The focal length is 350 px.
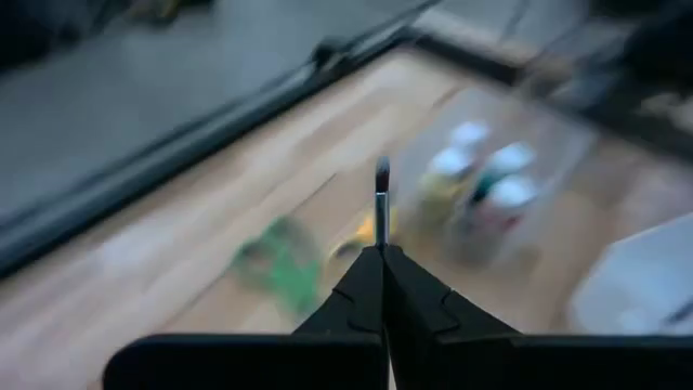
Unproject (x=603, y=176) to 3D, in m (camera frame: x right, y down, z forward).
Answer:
(0.330, -0.029, 0.452)

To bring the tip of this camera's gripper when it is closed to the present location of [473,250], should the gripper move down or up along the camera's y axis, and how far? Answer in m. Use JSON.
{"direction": "down", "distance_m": 0.030}

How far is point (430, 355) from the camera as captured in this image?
0.200 feet

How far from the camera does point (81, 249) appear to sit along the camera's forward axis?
339 mm

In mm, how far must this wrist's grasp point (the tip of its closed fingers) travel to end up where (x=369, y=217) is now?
274

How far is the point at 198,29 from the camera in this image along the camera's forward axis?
2.697 m

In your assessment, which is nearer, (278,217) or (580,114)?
(278,217)

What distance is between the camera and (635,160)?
1.564 feet

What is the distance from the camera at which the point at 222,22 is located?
9.212 ft

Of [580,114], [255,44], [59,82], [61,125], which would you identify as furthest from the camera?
[255,44]

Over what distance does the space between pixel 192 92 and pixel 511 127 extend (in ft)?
6.897

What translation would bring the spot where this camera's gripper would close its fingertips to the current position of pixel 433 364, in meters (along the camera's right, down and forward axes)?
(0.004, 0.009, -0.050)

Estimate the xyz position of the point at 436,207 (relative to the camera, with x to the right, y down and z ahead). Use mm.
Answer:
(80, 8, 322)

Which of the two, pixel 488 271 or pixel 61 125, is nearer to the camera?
pixel 488 271

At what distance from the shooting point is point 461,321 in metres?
0.062

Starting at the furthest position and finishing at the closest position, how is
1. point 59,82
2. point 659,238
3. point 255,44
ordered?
point 255,44
point 59,82
point 659,238

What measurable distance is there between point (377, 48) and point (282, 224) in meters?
0.404

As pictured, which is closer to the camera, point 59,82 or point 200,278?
point 200,278

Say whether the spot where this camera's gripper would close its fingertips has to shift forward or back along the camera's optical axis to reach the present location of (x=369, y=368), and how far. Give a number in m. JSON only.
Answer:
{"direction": "back", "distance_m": 0.074}

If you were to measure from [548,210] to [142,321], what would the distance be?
0.433 meters

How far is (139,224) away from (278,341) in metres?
0.390

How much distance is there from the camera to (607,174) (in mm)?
454

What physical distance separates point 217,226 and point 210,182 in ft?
0.218

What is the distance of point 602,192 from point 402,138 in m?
0.259

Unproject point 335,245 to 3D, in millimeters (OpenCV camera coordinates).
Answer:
(-15, 48, 360)

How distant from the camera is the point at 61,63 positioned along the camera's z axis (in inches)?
89.21

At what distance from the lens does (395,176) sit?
16.91 inches
